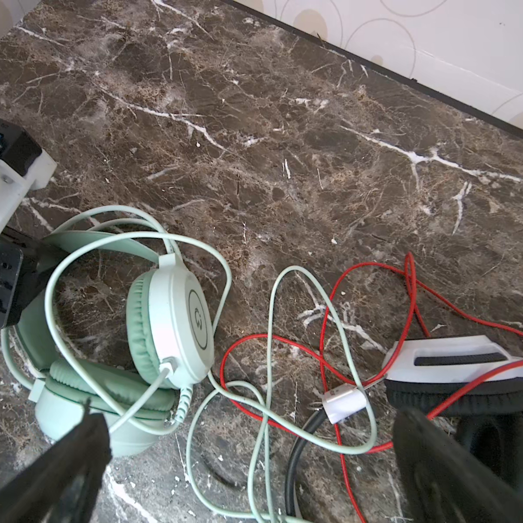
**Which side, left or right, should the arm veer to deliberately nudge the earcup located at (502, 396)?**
right

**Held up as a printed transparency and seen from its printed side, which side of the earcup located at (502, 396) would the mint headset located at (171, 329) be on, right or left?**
left

